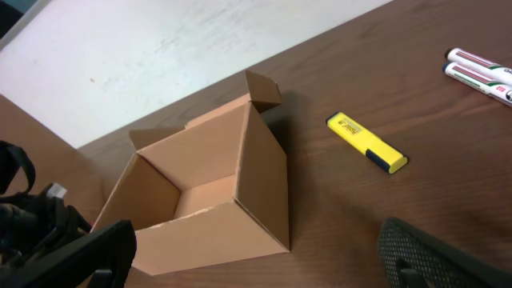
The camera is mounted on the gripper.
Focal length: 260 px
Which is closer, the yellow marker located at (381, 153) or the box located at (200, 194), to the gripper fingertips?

the yellow marker

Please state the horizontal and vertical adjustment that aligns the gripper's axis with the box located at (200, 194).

8.2 cm left, then 16.3 cm down

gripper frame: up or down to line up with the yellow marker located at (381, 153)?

down

